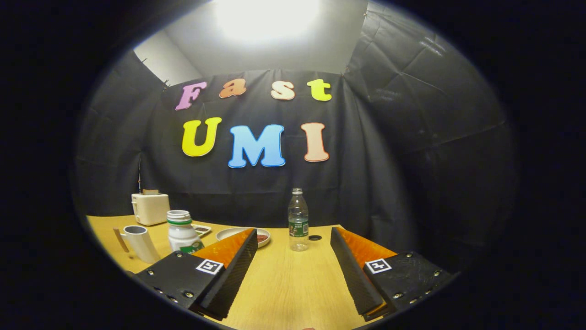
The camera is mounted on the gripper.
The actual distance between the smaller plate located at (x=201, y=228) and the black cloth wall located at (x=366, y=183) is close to 897 mm.
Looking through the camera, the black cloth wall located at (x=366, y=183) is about 805 mm away.
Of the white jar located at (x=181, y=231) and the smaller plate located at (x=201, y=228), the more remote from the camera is the smaller plate.
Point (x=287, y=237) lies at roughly 518 mm from the camera.
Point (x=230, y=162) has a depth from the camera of 820 mm.
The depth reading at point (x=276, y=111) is 885 mm.
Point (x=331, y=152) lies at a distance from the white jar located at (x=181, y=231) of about 857 mm.
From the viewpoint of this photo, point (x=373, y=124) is 766 mm away.
